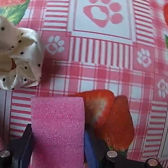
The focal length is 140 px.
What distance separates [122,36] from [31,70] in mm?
87

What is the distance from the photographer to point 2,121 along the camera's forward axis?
106 mm

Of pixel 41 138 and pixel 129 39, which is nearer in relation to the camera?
pixel 41 138

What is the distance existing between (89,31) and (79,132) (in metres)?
0.09

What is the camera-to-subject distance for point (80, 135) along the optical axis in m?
0.10

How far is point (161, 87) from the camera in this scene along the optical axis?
124 mm

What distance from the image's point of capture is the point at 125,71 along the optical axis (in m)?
0.12

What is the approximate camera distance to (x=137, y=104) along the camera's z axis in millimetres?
121

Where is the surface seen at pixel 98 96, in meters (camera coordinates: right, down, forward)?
(0.013, 0.011, 0.117)

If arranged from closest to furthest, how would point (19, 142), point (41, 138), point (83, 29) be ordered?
point (19, 142), point (41, 138), point (83, 29)

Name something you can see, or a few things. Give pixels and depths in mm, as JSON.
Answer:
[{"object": "pink foam block", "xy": [57, 136], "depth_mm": 97}]

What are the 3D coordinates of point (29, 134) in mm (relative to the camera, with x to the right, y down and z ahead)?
(-38, 36, 89)

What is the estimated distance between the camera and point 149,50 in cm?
12.5

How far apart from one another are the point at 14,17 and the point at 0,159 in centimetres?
12.2

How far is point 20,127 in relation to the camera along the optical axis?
108mm

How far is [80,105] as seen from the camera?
10.3cm

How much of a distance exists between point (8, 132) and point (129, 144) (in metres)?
0.11
